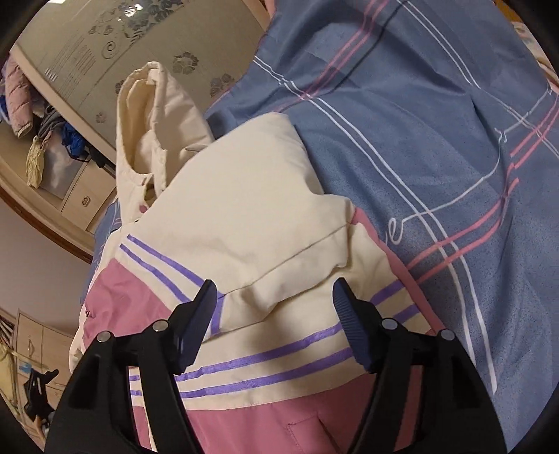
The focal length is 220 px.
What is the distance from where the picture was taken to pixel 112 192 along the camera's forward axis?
0.783m

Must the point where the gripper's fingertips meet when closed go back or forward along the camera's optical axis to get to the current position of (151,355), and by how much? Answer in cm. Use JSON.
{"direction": "back", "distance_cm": 7.5}

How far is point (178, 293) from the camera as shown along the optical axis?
162mm

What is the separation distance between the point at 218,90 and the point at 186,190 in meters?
0.638

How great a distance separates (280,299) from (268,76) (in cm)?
48.1

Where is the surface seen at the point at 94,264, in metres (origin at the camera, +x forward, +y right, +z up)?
(0.423, -0.496, -0.102)

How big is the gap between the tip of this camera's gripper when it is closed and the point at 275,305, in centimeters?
2.8

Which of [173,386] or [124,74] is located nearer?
[173,386]

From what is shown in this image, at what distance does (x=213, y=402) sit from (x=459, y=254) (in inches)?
8.63

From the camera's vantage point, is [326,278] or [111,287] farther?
[111,287]

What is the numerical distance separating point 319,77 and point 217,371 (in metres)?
0.418

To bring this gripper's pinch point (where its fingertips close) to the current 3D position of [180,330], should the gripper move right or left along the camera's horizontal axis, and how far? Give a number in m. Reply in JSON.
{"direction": "left", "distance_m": 0.039}

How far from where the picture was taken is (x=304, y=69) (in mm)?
308

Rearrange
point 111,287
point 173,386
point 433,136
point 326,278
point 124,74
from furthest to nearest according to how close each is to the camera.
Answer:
point 124,74
point 111,287
point 433,136
point 326,278
point 173,386

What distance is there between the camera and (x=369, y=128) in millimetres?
215

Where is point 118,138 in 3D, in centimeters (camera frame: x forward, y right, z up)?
(30.3, -30.5, 17.2)

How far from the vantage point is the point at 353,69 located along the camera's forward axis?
0.847ft

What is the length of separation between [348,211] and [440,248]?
7.5 centimetres

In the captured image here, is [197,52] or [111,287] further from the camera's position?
[197,52]

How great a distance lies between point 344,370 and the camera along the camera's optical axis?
105 mm

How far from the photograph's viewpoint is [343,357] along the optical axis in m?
0.109

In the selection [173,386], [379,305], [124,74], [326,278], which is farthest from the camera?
[124,74]

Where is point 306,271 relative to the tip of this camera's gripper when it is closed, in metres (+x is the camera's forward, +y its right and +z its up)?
(0.002, 0.017, 0.009)

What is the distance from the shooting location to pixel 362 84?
0.265m

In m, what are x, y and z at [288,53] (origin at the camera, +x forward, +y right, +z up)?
(0.328, 0.024, 0.352)

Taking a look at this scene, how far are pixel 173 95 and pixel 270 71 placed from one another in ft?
0.810

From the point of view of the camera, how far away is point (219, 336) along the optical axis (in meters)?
0.157
